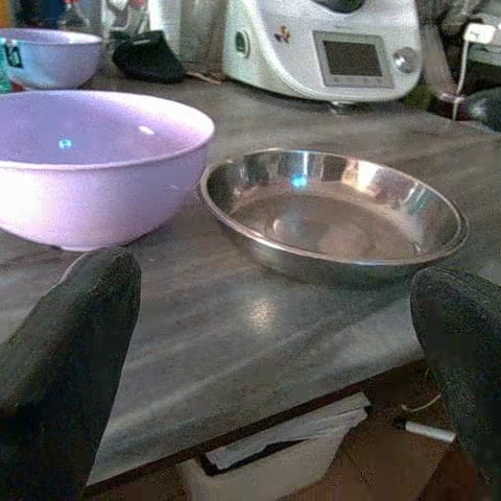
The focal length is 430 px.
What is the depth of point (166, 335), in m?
0.186
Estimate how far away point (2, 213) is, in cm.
19.6
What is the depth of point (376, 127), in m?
0.536
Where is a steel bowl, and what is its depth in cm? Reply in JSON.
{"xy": [319, 216], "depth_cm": 28.6}
